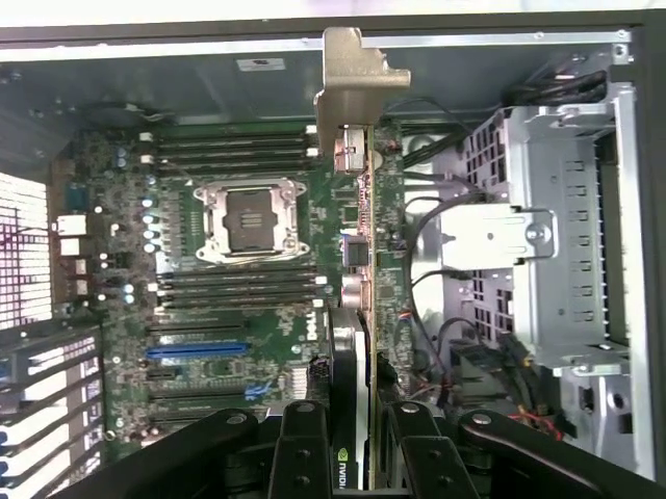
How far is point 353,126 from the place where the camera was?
140 mm

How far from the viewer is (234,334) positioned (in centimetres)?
37.7

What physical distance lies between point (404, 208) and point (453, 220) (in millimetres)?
85

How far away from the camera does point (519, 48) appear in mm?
248

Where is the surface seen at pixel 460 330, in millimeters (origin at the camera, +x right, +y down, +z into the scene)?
(122, 72, 389)

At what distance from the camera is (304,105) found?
0.349 m

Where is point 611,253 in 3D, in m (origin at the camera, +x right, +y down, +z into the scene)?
(0.209, -0.001, 0.304)

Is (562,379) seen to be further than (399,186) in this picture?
No

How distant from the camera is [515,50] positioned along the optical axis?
9.81 inches

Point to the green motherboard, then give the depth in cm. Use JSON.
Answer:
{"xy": [208, 312], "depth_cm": 37.5}

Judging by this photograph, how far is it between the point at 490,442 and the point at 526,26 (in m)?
0.242

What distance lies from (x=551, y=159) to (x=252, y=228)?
25.2cm

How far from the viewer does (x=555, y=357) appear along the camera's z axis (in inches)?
10.70

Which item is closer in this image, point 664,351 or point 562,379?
point 664,351

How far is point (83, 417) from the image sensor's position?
1.123 feet

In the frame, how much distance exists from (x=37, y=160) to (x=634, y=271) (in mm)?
424

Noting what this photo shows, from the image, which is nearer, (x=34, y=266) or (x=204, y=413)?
(x=34, y=266)

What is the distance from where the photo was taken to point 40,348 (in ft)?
0.952

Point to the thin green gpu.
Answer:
(361, 208)
